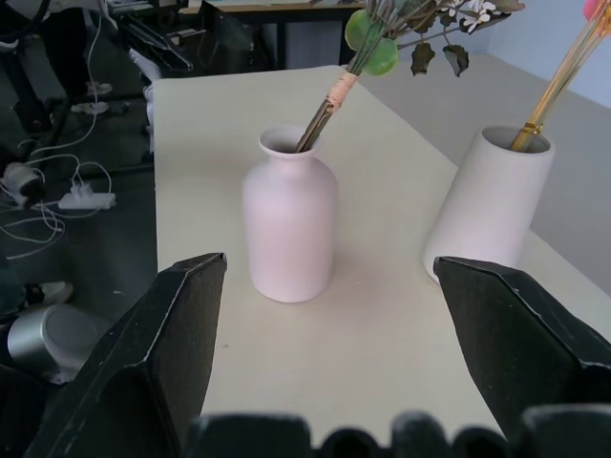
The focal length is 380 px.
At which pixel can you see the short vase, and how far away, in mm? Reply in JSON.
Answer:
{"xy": [288, 215], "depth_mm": 269}

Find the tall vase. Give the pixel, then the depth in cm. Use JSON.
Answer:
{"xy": [487, 196], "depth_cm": 28.2}

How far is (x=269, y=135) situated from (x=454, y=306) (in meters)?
0.209

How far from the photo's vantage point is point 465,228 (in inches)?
12.00

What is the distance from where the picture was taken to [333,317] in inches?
12.93

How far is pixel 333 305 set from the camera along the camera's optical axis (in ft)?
1.105

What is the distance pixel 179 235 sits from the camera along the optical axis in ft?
1.314

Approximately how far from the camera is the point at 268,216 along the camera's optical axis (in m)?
0.276

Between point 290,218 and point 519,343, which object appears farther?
point 290,218

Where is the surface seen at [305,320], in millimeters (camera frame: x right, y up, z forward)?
(4, -79, 324)

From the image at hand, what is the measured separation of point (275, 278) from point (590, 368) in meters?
0.255

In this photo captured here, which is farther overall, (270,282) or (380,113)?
(380,113)

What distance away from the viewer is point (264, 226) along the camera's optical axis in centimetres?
28.1

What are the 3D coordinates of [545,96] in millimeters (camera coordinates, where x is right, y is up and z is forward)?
(179, 96, 272)

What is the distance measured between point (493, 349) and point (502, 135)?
0.264 metres

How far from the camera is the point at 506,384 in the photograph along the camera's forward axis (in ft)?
0.238

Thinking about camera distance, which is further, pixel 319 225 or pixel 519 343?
pixel 319 225

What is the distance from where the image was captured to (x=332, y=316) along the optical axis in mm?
329
